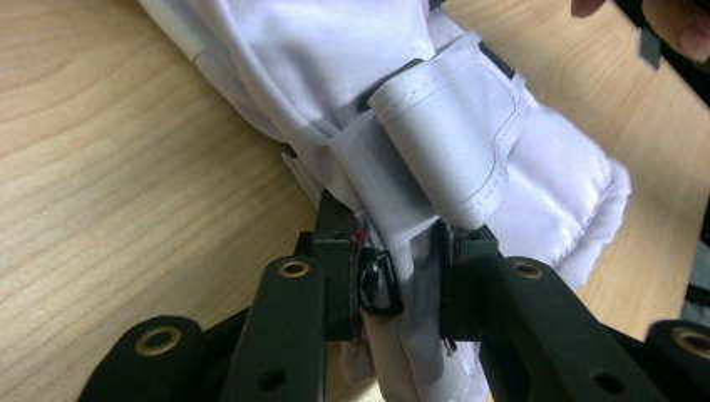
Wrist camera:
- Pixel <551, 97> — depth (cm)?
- Roughly 22.0cm from the viewpoint.
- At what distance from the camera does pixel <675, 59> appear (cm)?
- Pixel <675, 59> sits about 31.7cm away.
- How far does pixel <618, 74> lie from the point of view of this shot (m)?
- Somewhere near 0.265m.
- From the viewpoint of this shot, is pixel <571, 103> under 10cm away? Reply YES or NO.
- NO
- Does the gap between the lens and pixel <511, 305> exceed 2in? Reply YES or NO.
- YES
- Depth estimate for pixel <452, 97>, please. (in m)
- Roughly 0.078m.
